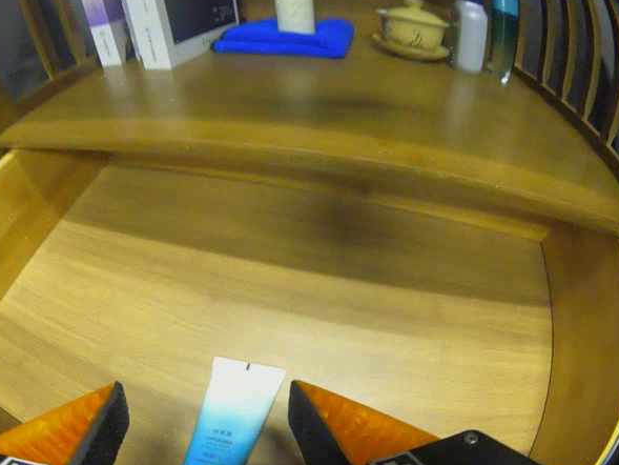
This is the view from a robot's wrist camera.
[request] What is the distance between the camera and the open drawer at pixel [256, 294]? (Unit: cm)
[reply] 24.3
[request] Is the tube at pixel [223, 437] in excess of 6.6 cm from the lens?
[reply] Yes.
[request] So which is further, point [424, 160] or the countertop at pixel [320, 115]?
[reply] countertop at pixel [320, 115]
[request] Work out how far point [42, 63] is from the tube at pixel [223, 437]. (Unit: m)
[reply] 0.393
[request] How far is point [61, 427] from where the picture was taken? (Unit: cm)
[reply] 7.7
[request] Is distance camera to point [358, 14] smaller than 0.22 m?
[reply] No.
